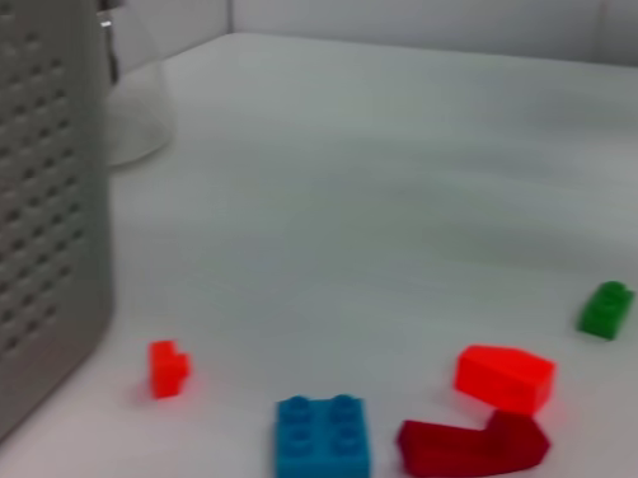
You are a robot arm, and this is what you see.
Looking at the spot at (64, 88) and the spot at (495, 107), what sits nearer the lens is the spot at (64, 88).
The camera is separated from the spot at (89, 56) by 0.273 metres.
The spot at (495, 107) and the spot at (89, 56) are 0.428 metres apart.
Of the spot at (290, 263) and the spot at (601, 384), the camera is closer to the spot at (601, 384).
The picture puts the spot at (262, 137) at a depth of 0.563 metres.
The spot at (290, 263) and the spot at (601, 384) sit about 0.159 metres from each other.
